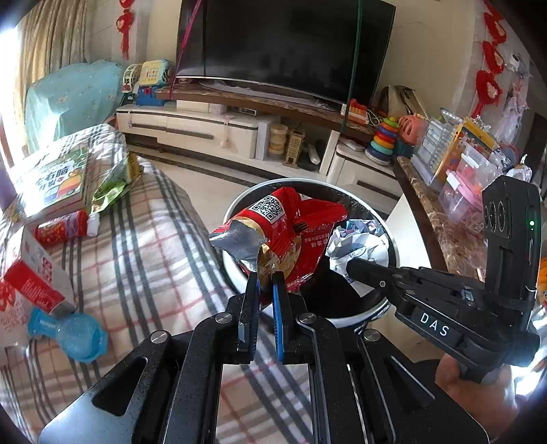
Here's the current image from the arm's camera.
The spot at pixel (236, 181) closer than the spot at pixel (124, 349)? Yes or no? no
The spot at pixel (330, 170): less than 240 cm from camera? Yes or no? yes
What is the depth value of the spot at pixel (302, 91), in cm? 96.2
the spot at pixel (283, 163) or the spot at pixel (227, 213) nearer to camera spot at pixel (227, 213)
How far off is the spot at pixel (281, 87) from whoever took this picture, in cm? 98.6
